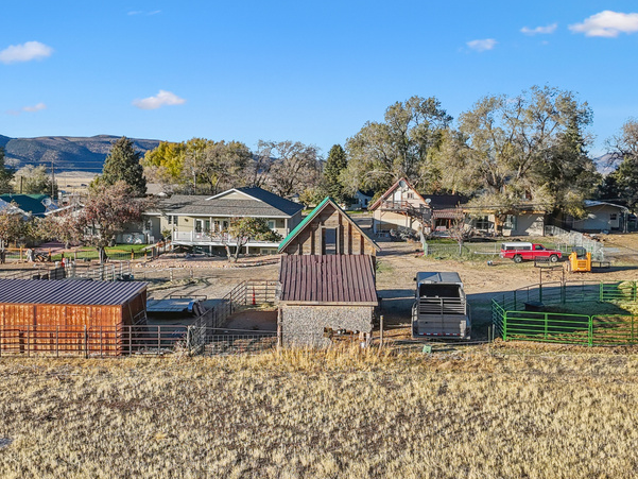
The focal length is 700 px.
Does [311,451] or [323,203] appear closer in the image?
[311,451]

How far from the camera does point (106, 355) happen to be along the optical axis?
2522 centimetres

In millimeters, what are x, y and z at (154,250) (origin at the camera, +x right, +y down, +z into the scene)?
(-13139, 894, 56269)

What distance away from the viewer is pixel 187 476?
47.0ft

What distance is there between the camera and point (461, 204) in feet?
252

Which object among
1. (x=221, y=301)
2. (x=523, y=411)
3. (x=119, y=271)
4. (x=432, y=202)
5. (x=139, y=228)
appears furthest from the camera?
(x=432, y=202)

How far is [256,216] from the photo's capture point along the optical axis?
58954 mm

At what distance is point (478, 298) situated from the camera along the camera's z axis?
36462mm

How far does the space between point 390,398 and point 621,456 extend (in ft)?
21.3

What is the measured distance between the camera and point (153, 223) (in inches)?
2540

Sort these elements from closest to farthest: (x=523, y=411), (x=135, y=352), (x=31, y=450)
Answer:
(x=31, y=450), (x=523, y=411), (x=135, y=352)

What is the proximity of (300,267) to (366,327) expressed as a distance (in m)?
3.95

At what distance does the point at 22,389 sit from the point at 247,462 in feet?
30.7

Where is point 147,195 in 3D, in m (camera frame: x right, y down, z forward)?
(-18.25, -4.55, 75.11)

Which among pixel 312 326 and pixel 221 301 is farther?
pixel 221 301

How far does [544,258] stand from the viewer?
172 ft

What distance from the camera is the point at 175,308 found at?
30.6m

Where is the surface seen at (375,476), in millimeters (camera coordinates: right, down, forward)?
(1178, 4957, 14444)

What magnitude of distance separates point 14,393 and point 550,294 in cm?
2757

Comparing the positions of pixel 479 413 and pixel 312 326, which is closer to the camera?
pixel 479 413

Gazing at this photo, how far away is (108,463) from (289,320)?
1159 centimetres

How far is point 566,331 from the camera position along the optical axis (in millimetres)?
27766

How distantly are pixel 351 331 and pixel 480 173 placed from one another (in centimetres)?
5108
